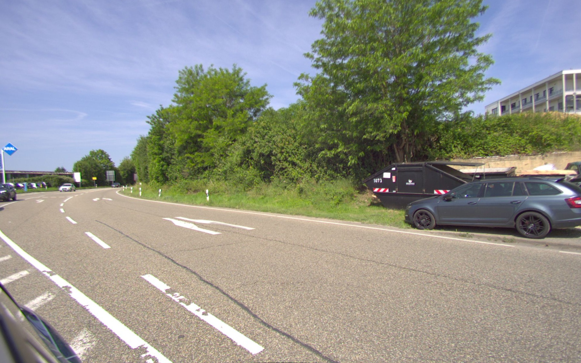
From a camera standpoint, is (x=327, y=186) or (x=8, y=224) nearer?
(x=8, y=224)

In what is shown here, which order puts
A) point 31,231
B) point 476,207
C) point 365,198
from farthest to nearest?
point 365,198 → point 31,231 → point 476,207

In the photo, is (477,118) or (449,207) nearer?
(449,207)

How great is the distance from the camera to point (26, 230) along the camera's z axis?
10055mm

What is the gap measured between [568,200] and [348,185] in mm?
9789

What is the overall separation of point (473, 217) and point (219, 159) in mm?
21877

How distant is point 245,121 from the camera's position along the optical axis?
27.6 metres

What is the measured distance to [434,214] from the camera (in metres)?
9.24

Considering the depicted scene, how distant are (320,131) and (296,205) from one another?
4.32 meters

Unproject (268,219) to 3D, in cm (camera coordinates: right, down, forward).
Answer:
(-74, 156, 1251)

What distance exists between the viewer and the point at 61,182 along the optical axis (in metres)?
69.8

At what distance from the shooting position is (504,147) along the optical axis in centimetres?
1567

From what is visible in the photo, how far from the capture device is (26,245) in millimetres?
7568

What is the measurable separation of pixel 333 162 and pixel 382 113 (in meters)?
4.90

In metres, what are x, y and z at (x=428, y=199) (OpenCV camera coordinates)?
(4.53, 0.58, 9.61)

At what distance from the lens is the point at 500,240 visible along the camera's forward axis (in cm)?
749

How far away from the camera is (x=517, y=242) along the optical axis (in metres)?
7.19

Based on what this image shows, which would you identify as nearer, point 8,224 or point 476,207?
point 476,207

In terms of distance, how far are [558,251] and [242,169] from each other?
65.7 feet

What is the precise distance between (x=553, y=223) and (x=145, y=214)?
16.0 metres

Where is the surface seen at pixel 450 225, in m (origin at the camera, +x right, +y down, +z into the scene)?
(5.10, 1.37, 9.39)

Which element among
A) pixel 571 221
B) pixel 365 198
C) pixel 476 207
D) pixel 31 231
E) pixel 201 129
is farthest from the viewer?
pixel 201 129

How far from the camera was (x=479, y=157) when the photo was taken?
16014 millimetres
